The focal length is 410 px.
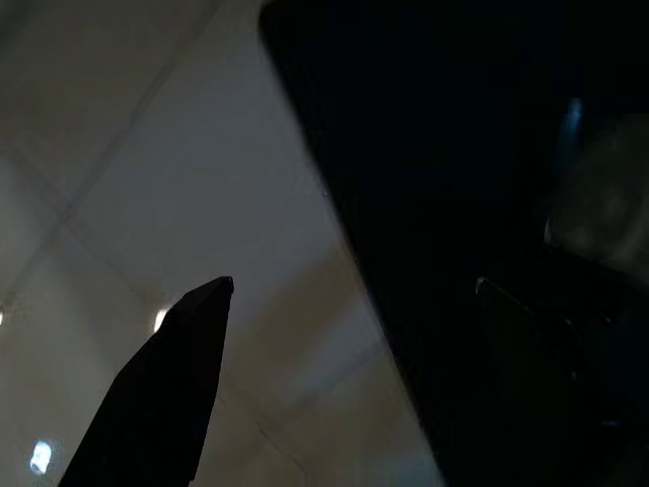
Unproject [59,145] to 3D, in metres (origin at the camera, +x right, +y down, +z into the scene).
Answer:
(-0.580, -0.219, 0.882)

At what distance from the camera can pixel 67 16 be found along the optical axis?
32.92 inches

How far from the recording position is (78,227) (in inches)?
35.81

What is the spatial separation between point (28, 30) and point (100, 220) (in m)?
0.420

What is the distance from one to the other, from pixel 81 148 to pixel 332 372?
0.721 m

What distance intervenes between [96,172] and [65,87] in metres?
0.189

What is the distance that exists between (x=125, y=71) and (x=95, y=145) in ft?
0.553

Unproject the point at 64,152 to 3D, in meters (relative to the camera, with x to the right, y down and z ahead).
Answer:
(-0.569, -0.204, 0.883)

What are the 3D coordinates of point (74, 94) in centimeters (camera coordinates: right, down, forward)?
(-53.2, -32.1, 85.8)

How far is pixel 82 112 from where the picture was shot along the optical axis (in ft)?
2.826

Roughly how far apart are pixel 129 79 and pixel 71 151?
0.207 metres

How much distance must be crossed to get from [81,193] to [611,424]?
100.9 cm

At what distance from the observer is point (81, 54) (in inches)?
33.19

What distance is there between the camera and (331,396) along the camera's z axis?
877 millimetres

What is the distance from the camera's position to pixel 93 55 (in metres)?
0.840

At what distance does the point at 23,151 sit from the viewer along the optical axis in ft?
2.944

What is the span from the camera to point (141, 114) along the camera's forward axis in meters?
0.844

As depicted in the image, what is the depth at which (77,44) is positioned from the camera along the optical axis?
84.1cm
